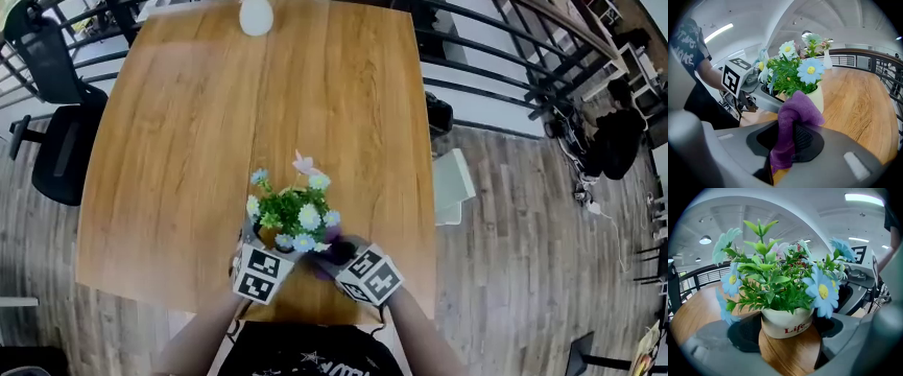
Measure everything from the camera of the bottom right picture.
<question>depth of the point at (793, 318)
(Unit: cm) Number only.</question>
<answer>7.0</answer>
